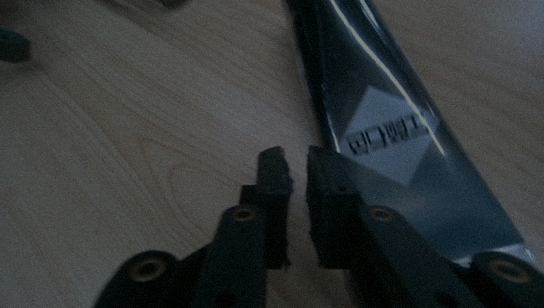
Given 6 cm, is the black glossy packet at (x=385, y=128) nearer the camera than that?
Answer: No
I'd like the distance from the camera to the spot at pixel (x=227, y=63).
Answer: It's 16.4 cm away.
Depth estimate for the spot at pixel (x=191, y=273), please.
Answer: It's about 6.1 cm away.
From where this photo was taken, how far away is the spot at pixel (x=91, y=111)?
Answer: Around 17.1 cm.
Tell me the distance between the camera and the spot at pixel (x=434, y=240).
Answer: I'd estimate 7.6 cm.
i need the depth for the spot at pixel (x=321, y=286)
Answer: I'd estimate 10.9 cm.
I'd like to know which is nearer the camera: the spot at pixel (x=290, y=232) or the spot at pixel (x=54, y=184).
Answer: It looks like the spot at pixel (x=290, y=232) is nearer.
